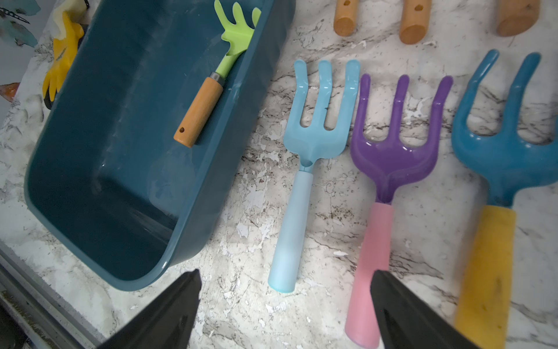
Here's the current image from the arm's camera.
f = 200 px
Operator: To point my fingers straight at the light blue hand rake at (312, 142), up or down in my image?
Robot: up
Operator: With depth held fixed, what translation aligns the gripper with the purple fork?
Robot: right 10.0 centimeters; up 1.8 centimeters
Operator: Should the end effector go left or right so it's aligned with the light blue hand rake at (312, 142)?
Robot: right
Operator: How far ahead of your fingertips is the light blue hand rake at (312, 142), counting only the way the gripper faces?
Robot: 12.8 centimeters
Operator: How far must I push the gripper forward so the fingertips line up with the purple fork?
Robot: 9.3 centimeters
